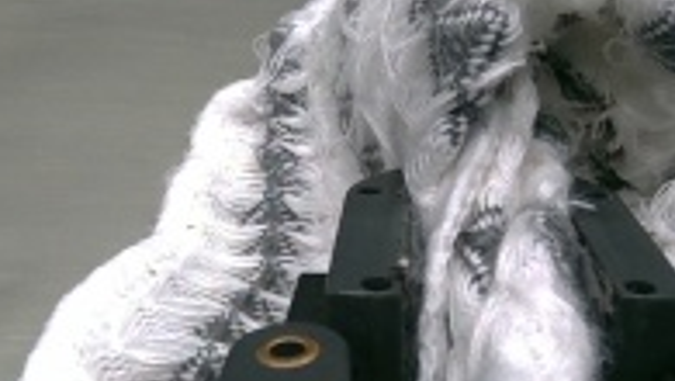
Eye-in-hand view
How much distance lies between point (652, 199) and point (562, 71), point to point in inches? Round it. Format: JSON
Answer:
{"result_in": 1}
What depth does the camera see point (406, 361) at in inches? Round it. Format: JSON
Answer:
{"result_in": 3}
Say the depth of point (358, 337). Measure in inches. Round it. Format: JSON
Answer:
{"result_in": 3}
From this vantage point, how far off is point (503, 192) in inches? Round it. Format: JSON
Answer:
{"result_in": 4}
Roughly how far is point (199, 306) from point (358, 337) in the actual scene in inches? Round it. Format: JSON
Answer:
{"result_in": 2}
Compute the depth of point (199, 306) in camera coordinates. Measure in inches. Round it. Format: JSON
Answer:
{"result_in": 5}
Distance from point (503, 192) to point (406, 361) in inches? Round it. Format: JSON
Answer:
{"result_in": 1}
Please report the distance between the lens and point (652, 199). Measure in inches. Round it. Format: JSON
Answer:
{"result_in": 5}
